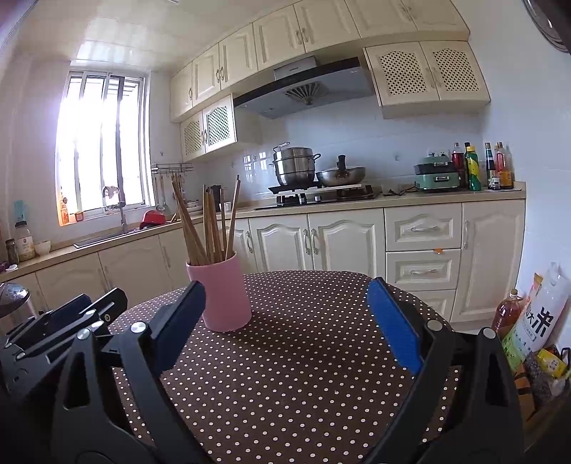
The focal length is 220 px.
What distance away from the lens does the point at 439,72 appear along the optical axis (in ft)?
2.80

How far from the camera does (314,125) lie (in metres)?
1.64

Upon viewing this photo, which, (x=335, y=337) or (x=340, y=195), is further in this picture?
(x=340, y=195)

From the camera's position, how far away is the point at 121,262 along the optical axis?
0.97 metres

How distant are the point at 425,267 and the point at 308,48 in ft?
4.82

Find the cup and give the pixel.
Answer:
(225, 291)

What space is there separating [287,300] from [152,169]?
1.92m

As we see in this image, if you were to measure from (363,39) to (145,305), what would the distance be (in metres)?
1.61

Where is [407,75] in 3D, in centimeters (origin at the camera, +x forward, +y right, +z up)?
(96.7, 72.5, 87.2)

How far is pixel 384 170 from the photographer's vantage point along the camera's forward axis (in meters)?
1.45

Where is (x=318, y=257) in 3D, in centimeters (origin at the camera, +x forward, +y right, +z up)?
(120.7, 17.5, -20.8)

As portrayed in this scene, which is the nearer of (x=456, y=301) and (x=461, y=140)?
(x=456, y=301)

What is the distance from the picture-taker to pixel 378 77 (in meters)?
1.05

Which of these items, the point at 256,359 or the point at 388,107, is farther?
the point at 388,107

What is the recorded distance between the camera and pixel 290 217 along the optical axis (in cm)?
124.7

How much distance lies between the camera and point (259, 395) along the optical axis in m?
0.17

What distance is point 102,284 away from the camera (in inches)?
33.26

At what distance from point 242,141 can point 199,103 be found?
571 mm
